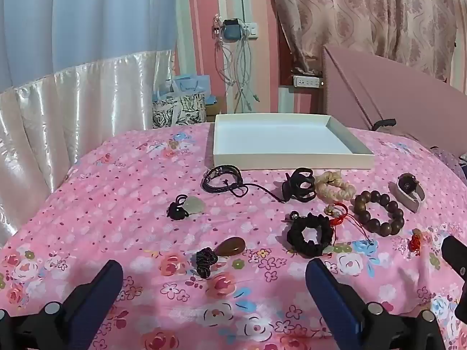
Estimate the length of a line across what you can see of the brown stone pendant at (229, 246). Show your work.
Real size ≈ 3.8 cm
Endpoints: (214, 252), (244, 242)
Size in pixels = √((244 − 214)² + (252 − 242)²) = 32 px
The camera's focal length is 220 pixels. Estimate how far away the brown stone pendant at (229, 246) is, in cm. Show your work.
Distance from the camera = focal length × real size / size in pixels = 220 × 3.8 / 32 = 26.1 cm
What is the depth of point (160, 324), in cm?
18.3
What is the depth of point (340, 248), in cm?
23.3
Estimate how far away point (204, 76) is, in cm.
103.4
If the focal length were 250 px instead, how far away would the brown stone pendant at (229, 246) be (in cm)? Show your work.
Distance from the camera = focal length × real size / size in pixels = 250 × 3.8 / 32 = 29.7 cm
